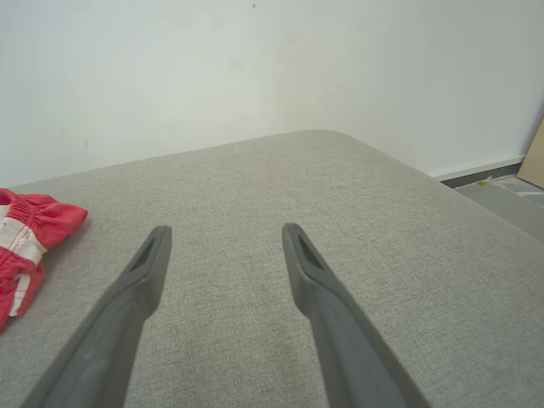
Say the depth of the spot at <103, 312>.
The depth is 65 millimeters.
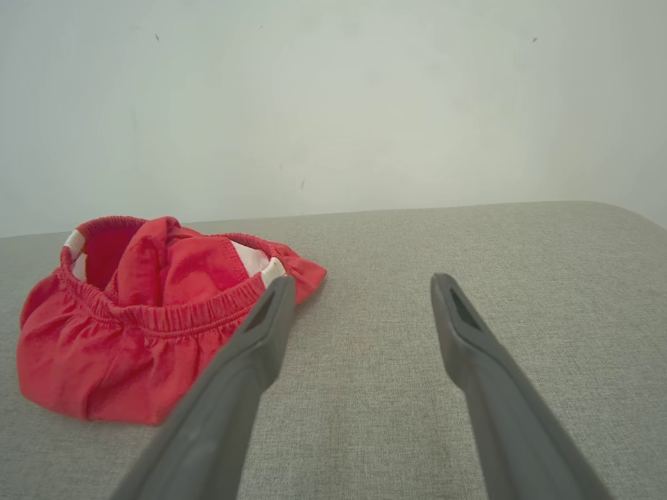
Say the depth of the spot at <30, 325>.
The depth is 243 millimeters.
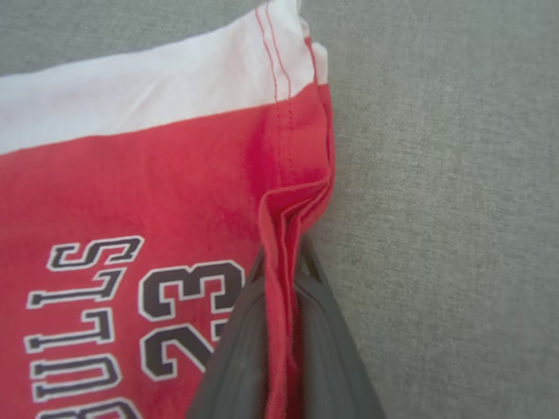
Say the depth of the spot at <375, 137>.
The depth is 103 millimeters.
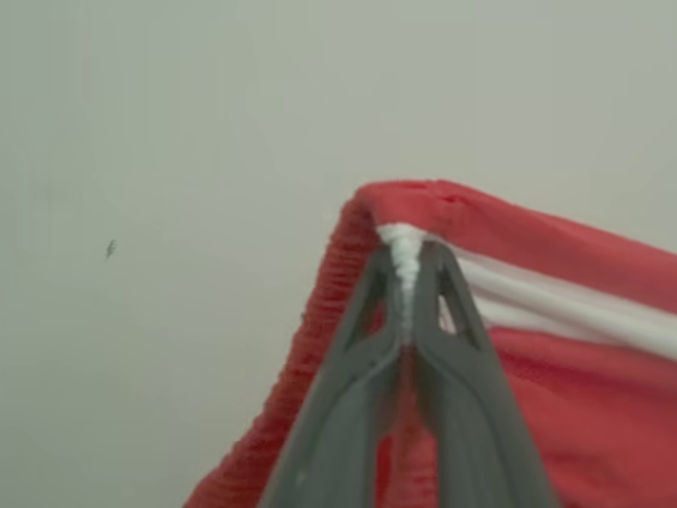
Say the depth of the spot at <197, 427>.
The depth is 394 millimeters.
